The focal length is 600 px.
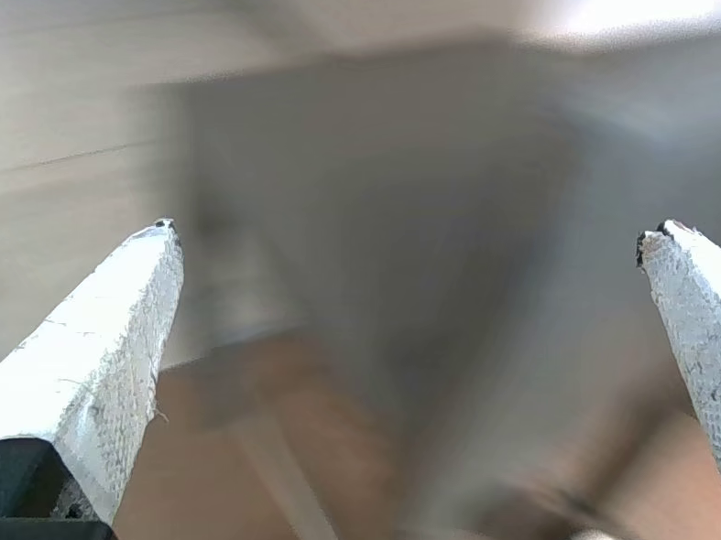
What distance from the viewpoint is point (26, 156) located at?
1.269 meters

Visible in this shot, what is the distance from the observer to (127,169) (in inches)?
50.89

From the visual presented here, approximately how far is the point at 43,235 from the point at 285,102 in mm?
815

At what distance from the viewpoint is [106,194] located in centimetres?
123.0

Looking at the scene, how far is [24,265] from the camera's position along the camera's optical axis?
3.518 ft

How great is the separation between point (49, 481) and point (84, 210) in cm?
124.5

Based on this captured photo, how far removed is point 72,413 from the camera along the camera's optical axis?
0.079 m

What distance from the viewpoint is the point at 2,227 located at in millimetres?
1126

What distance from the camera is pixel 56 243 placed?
1121mm

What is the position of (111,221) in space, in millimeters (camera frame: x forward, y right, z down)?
(1180, -499, -98)

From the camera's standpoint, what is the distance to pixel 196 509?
2.711 feet

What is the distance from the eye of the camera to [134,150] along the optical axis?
1338mm

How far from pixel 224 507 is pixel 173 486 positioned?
0.080 metres

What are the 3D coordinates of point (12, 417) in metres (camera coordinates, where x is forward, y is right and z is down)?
(0.076, -0.045, 0.019)

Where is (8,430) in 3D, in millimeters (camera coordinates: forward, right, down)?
(74, -45, 20)
